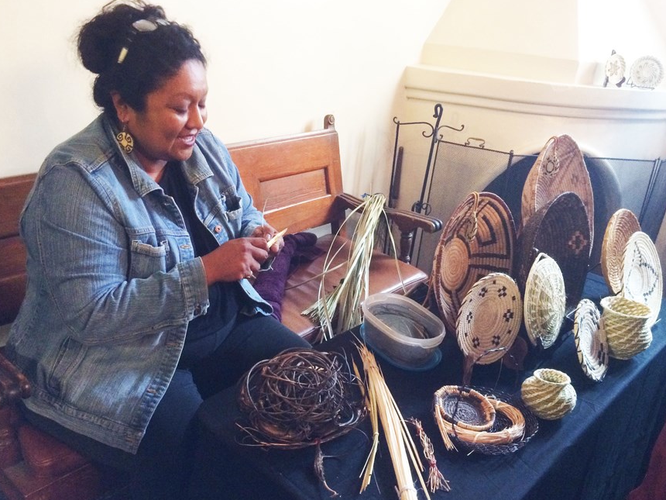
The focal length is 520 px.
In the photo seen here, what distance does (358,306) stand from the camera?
1627mm

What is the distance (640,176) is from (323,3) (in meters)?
1.57

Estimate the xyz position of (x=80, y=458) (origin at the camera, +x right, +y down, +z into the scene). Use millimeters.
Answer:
(-551, 456, 1136)

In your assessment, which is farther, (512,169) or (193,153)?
(512,169)

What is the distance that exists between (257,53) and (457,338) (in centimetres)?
126

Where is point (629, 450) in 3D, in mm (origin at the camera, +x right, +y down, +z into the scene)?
(823, 555, 1461)

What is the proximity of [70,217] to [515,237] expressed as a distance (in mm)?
1037

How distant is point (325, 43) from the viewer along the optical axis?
210cm

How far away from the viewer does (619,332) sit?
1275 millimetres

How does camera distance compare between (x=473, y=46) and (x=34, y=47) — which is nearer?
(x=34, y=47)

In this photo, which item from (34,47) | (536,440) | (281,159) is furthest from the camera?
(281,159)

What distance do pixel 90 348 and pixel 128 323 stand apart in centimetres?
12

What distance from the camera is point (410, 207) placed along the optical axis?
276cm

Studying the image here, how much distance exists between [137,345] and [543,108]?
76.2 inches

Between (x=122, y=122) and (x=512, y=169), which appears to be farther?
(x=512, y=169)

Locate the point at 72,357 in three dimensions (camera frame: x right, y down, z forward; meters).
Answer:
(-0.57, 0.23, 1.13)

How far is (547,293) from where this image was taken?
3.81 ft

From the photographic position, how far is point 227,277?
3.85ft

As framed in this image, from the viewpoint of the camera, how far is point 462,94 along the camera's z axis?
2.39 metres

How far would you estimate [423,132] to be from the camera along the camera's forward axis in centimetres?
249

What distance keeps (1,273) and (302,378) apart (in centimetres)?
91

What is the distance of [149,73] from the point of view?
3.63ft

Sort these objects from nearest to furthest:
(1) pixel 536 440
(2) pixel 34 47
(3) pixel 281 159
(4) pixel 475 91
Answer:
(1) pixel 536 440, (2) pixel 34 47, (3) pixel 281 159, (4) pixel 475 91
